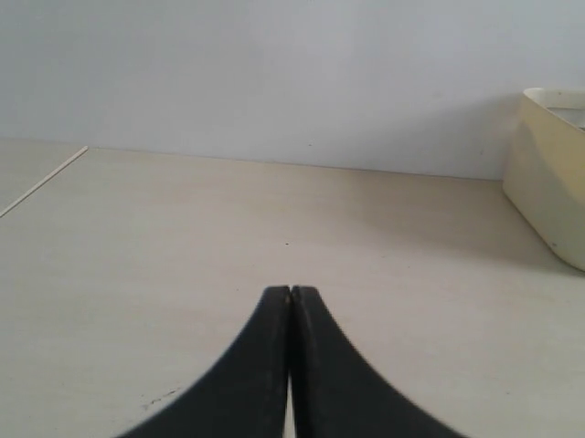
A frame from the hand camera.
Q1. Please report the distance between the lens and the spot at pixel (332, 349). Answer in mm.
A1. That's 85 millimeters.

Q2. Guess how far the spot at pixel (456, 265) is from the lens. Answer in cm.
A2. Approximately 49.2 centimeters.

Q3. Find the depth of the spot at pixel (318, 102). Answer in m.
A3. 0.655 meters from the camera.

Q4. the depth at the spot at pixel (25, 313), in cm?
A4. Depth: 39.4 centimeters.

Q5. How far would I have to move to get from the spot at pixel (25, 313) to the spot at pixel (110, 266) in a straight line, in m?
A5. Around 0.085 meters.

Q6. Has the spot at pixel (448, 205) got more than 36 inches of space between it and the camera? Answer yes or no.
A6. no

